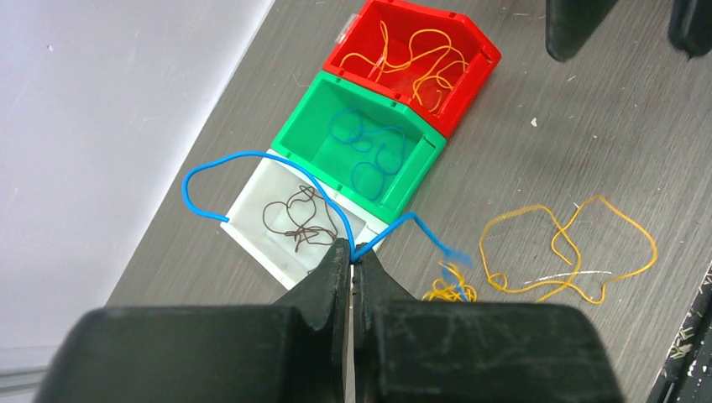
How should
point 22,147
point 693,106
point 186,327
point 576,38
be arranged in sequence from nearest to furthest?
point 186,327 → point 576,38 → point 693,106 → point 22,147

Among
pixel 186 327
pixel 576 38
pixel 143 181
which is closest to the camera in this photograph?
pixel 186 327

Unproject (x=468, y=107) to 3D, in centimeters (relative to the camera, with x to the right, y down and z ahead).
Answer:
(14.2, -12.0, 45.3)

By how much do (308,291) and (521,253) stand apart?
0.351 metres

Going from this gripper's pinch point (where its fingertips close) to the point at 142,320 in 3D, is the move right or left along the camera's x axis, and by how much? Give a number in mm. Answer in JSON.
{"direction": "left", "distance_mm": 18}

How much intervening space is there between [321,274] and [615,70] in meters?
0.446

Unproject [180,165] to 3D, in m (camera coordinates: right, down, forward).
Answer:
(-0.318, -0.069, 0.654)

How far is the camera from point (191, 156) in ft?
2.119

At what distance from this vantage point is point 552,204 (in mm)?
386

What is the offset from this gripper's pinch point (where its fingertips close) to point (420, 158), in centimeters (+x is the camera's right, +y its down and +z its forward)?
(7.7, -7.0, 27.1)

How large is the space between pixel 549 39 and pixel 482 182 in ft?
0.848

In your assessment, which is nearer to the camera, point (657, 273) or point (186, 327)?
point (186, 327)

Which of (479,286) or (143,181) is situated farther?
(143,181)

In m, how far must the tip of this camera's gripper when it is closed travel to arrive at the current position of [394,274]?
0.299

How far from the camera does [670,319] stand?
32.1 centimetres

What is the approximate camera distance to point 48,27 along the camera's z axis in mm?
456

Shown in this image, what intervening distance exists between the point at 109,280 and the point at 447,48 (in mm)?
675

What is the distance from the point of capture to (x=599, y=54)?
0.405m

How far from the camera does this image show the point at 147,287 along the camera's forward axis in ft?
1.983

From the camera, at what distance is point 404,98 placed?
15.93 inches

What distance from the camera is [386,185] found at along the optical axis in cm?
46.9

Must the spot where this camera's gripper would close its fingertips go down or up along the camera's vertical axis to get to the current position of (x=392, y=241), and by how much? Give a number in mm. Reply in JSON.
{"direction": "down", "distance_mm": 29}

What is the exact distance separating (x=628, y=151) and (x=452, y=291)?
0.232 m

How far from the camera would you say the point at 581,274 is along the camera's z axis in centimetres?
35.8

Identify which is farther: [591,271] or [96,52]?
[96,52]

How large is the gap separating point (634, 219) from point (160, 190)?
69.2 cm

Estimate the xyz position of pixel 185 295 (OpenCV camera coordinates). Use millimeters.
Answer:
(-267, 143, 565)
